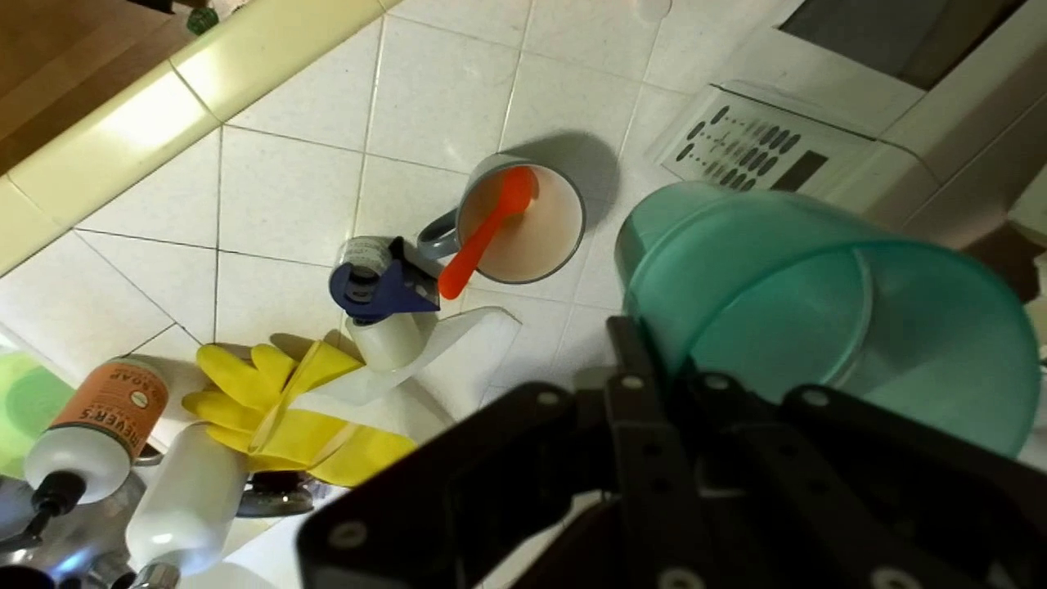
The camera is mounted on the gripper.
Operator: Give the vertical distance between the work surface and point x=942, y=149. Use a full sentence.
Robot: Relative to the work surface, the height of point x=942, y=149 is 25.9 cm.
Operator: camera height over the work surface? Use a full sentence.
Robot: The lens's height over the work surface is 51.4 cm.
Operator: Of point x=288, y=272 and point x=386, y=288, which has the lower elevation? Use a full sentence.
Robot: Of point x=288, y=272 and point x=386, y=288, point x=288, y=272 is lower.
